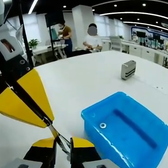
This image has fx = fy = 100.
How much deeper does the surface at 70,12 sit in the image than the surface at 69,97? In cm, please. 348.2 cm
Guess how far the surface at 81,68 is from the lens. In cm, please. 52.4 cm
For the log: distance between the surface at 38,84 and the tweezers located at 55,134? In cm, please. 5.3 cm
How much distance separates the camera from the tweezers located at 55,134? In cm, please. 8.1 cm
